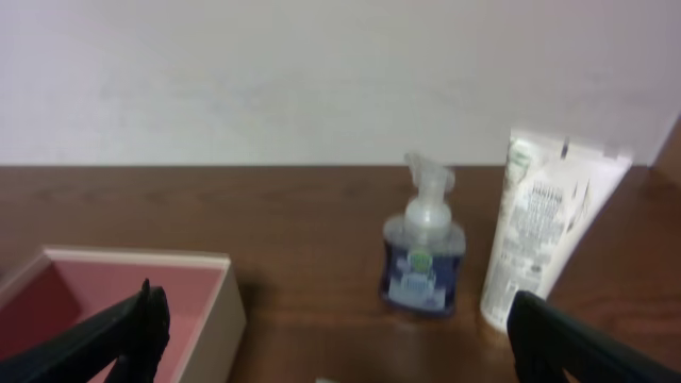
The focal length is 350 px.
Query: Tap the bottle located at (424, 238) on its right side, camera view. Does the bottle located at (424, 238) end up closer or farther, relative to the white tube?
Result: farther
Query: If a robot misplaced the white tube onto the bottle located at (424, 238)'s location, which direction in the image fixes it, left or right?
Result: right
